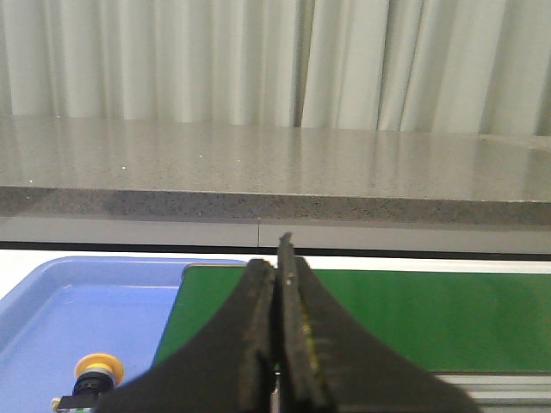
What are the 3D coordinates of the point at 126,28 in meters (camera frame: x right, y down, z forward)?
(-0.393, -0.416, 1.114)

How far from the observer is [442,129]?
125.7cm

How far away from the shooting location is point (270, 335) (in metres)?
0.091

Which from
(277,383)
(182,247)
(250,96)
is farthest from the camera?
(250,96)

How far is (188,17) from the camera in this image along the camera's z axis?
3.645 feet

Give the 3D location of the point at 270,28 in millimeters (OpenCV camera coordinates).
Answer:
(-15, -423, 1131)

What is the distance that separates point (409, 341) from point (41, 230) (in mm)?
520

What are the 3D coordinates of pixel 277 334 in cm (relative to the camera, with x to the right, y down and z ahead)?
(0.0, 3.5, 10.2)

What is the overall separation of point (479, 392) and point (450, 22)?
1077 millimetres

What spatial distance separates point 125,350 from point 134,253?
22.5 centimetres

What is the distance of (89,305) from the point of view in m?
0.481

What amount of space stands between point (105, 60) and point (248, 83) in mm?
387

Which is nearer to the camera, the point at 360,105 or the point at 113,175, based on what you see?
the point at 113,175

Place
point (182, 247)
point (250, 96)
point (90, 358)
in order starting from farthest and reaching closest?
point (250, 96) → point (182, 247) → point (90, 358)

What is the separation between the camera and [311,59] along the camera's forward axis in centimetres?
117.6

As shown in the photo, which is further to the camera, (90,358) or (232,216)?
(232,216)

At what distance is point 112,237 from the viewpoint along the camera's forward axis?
61.8cm

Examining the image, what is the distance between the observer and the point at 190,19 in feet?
3.651

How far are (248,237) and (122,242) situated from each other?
0.183 m

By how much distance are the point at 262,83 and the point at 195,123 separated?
0.222 metres

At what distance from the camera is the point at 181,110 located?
1.203 meters

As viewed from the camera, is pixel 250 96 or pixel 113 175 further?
pixel 250 96

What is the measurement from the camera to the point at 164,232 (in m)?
0.619
